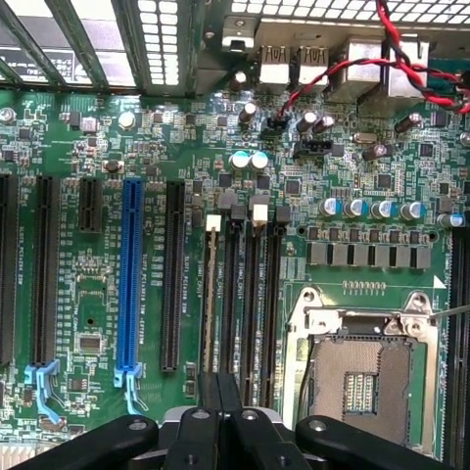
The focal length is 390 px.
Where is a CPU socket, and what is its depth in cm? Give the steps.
Location: (359, 376)
Opposite edges: (286, 364), (436, 372)
Span in the image = √((436 − 286)² + (372 − 364)²) = 150 px
Real span ≈ 7.8 cm
Distance = focal length × real span ÷ span in the image = 390 × 7.8 ÷ 150 = 20.3 cm
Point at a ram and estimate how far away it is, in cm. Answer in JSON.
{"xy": [211, 294], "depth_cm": 19.1}
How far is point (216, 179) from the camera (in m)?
0.192
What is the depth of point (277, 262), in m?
0.187
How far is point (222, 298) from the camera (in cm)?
19.0
